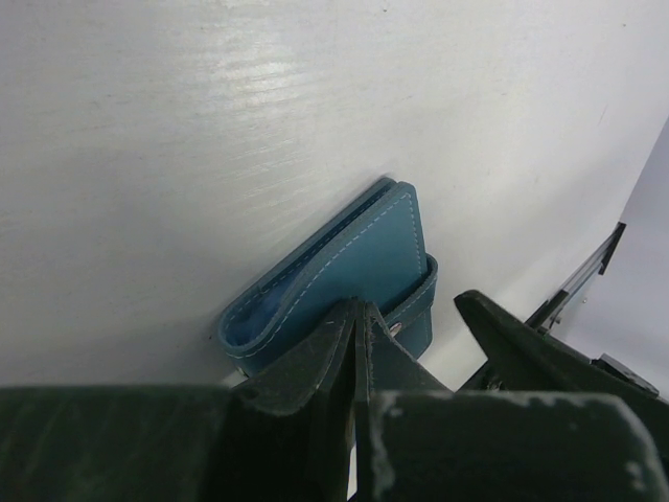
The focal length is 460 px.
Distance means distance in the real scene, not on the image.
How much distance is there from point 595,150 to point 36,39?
363mm

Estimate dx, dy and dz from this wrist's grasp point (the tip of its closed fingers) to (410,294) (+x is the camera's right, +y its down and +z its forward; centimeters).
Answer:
(2.1, -0.2, 2.2)

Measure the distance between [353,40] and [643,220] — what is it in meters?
0.673

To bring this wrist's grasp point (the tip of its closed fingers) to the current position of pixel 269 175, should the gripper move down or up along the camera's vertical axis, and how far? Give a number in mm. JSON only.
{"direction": "up", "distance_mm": 37}

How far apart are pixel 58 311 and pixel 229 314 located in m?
0.041

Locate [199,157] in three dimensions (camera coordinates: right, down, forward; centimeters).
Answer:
(-2.8, -2.0, 9.8)

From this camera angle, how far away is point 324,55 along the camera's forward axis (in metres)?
0.109

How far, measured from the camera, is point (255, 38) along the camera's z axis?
9.4 centimetres

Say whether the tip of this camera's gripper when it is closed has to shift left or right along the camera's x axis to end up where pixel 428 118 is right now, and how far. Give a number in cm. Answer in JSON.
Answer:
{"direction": "right", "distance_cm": 2.4}

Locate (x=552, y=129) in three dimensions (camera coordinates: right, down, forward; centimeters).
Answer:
(12.2, -6.8, 24.5)

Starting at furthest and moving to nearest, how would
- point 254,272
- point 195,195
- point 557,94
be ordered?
point 557,94
point 254,272
point 195,195

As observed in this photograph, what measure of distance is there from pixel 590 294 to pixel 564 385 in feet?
2.222

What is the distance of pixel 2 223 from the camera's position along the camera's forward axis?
0.257 ft

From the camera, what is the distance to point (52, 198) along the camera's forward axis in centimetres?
8.2

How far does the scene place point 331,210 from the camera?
13.8 cm

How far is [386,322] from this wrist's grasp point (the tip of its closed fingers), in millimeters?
16

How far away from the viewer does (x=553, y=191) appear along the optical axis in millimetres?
301

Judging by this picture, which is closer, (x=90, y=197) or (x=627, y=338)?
(x=90, y=197)

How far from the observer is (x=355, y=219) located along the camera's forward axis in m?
0.139

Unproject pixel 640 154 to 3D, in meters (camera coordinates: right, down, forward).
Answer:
(0.349, -0.111, 0.487)

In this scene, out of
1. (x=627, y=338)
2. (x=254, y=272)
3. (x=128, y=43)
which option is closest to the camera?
(x=128, y=43)

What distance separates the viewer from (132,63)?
0.080 metres

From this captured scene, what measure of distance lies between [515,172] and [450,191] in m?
0.067

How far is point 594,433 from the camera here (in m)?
0.030

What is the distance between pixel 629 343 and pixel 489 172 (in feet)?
2.201

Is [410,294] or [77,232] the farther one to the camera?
[410,294]
